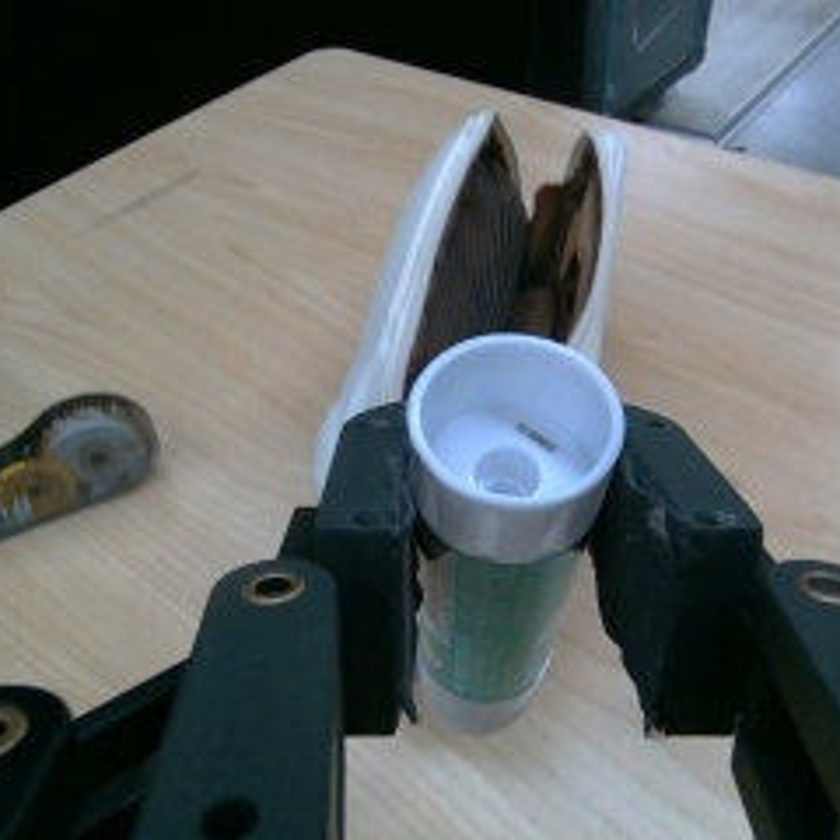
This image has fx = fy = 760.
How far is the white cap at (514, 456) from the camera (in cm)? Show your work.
Physical span ≈ 2.9 cm
Edge pixels: (514, 337), (514, 561)
Apparent span = 561 - 337 = 224 px
Distance from the camera = focal length * physical span / apparent span = 760 * 2.9 / 224 = 9.8 cm
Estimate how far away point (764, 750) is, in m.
0.07
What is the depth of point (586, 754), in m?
0.23
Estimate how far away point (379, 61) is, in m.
0.61
